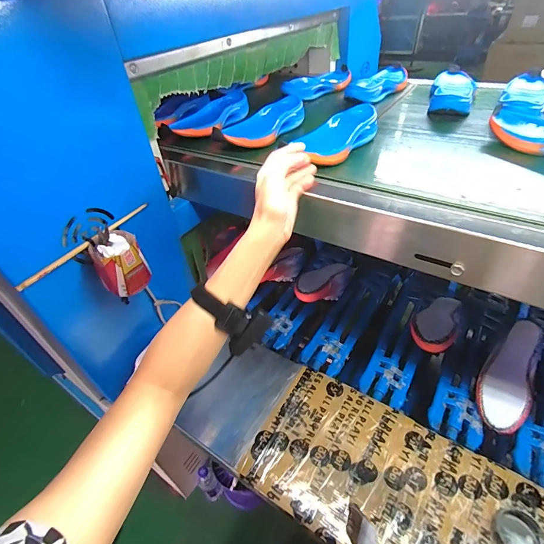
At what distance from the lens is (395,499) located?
1.666ft

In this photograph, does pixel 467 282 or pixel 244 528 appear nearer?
pixel 467 282

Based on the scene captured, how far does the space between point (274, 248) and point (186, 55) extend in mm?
437

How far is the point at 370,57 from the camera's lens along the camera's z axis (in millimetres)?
1094

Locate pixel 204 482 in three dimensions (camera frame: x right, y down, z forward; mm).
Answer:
(-221, 690, 1069)

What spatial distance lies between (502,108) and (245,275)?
0.584 meters

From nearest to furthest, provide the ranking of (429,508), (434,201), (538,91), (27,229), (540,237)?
(540,237)
(434,201)
(429,508)
(27,229)
(538,91)

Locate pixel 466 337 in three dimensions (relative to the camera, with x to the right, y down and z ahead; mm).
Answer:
(443, 150, 744)

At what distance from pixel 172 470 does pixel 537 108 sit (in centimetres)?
125.7

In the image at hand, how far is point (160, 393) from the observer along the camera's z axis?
36.7cm

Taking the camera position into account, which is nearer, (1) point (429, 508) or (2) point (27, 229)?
(1) point (429, 508)

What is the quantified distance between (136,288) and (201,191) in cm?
26.6

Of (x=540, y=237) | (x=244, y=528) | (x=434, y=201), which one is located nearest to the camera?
(x=540, y=237)

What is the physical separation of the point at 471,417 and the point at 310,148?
1.940 feet

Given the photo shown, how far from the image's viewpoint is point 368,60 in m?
1.095

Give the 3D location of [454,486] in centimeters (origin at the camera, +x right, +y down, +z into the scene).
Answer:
(28.7, 33.7, 51.3)

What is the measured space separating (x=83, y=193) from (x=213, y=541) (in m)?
1.136

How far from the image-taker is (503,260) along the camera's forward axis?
69.0cm

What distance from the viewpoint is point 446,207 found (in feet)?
1.417

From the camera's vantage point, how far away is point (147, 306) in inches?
26.29

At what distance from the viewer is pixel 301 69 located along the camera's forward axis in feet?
3.702

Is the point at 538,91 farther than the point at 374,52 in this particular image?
No

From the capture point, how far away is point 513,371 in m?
0.618
